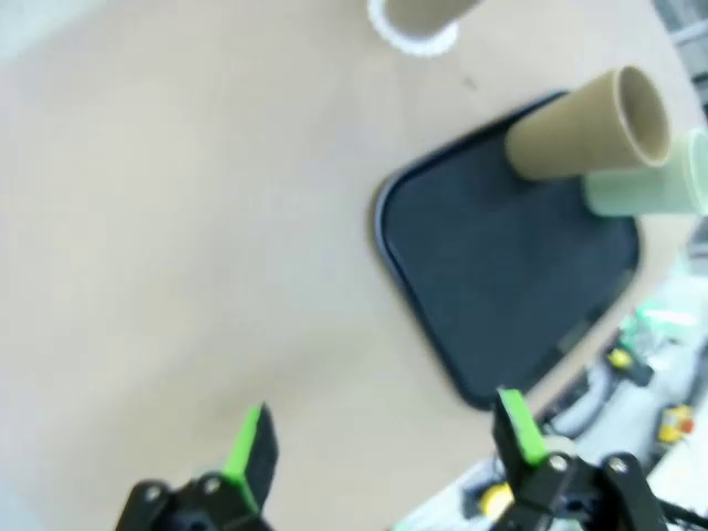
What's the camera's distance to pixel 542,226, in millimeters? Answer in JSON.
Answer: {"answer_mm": 406}
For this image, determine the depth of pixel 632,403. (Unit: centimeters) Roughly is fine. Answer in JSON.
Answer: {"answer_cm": 69}
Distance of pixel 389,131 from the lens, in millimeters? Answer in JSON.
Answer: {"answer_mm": 354}
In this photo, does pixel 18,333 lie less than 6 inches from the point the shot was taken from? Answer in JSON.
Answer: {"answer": false}
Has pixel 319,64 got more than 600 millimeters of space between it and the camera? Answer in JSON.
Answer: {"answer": false}
